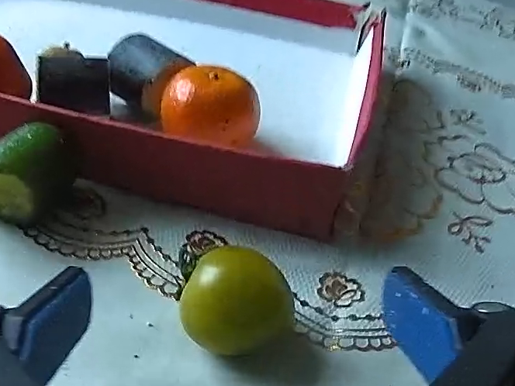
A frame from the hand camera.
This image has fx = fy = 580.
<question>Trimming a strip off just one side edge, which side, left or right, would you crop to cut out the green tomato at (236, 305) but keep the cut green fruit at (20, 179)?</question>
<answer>right</answer>
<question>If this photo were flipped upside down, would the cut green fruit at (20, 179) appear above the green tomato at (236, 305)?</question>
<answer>no</answer>
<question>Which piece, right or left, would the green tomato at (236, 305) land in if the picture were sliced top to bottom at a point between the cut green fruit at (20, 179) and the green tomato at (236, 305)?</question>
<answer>right</answer>
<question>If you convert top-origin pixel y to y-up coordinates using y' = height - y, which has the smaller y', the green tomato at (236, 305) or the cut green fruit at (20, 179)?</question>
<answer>the green tomato</answer>
